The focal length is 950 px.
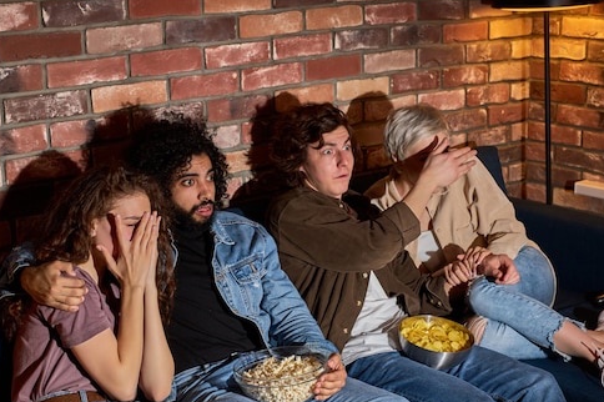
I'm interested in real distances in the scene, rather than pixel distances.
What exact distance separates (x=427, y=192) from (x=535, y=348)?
57cm

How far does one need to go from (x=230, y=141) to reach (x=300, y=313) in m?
0.73

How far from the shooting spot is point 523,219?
3.37 m

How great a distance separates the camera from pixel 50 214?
88.7 inches

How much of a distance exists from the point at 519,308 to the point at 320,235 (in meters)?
0.63

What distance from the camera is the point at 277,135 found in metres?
2.84

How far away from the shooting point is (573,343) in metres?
2.69

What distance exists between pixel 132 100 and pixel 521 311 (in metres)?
1.29

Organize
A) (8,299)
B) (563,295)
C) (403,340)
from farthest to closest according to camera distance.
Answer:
(563,295) → (403,340) → (8,299)

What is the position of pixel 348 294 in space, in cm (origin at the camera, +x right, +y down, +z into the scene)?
(13, 26, 266)

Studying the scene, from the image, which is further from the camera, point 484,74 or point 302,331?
point 484,74

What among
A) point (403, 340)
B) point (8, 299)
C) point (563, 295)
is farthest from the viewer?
point (563, 295)

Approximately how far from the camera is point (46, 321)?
6.85 ft

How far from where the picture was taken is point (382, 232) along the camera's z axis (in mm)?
2622

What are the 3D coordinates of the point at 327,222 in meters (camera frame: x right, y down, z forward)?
(0.07, 0.06, 2.63)

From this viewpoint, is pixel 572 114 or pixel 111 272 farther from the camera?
pixel 572 114

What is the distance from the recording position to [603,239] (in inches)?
123

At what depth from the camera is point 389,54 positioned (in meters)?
3.44

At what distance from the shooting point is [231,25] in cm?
298

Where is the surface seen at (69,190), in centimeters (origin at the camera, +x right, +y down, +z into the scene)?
(-55, -3, 225)

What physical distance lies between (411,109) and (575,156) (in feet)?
3.75

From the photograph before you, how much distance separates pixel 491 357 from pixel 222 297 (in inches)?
31.0

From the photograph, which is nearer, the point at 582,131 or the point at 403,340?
the point at 403,340
